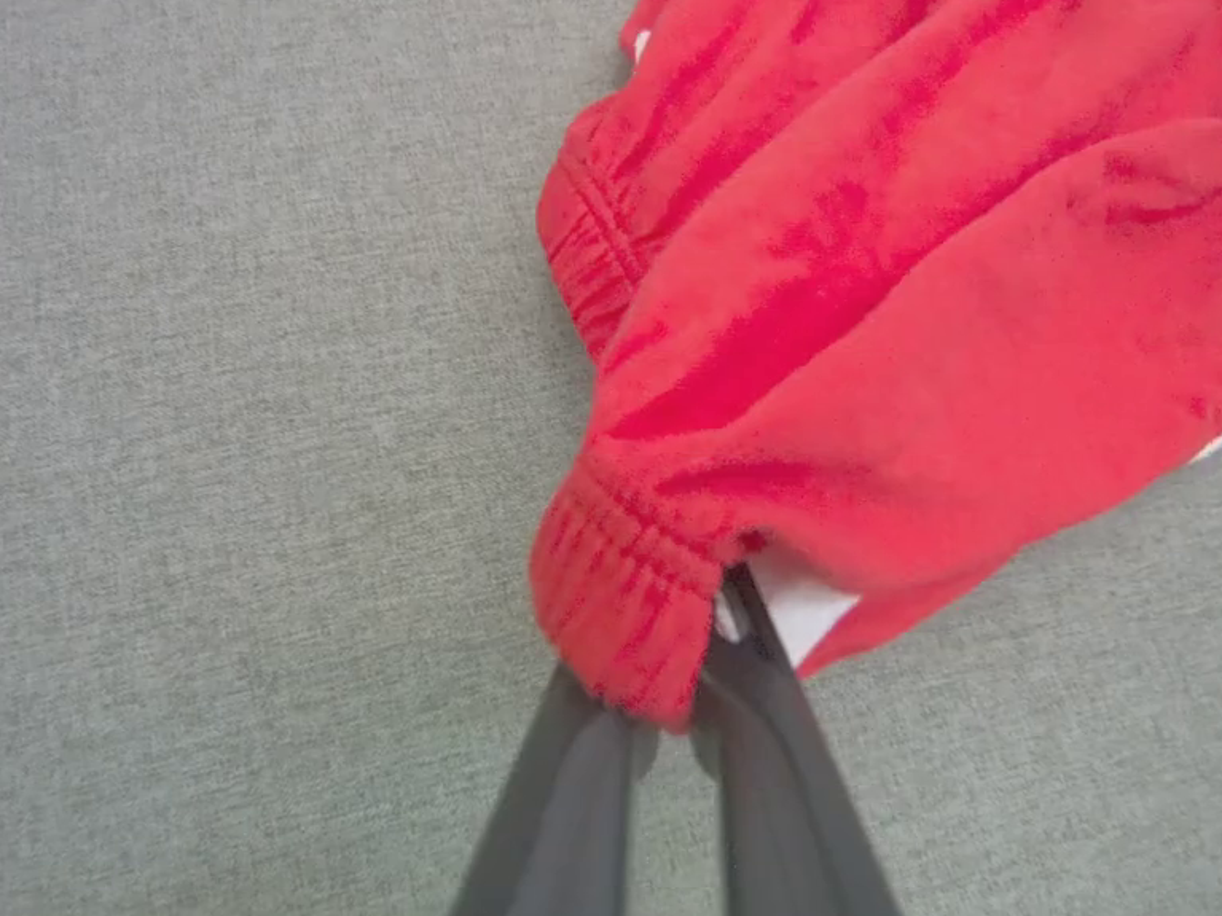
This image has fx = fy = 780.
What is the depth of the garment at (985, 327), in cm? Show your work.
Real size ≈ 11.1 cm
Edge pixels: (868, 59), (1071, 521)
Apparent size = sqrt((1071 - 868)^2 + (521 - 59)^2) = 505 px
Depth = focal length * real size / apparent size = 780 * 11.1 / 505 = 17.1 cm
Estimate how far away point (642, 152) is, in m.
0.179
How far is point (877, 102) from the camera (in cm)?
17.0
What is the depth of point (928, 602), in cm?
15.9
